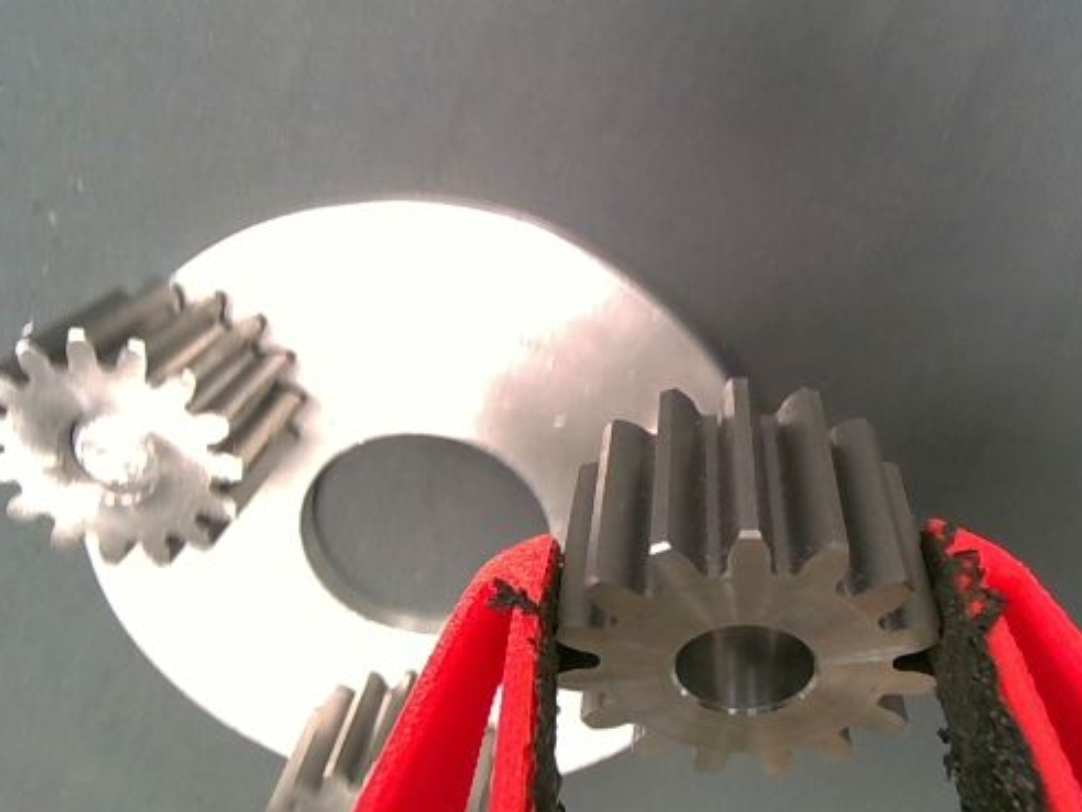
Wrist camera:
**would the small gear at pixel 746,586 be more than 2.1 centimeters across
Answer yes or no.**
Yes

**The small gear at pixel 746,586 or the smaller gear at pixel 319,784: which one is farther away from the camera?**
The smaller gear

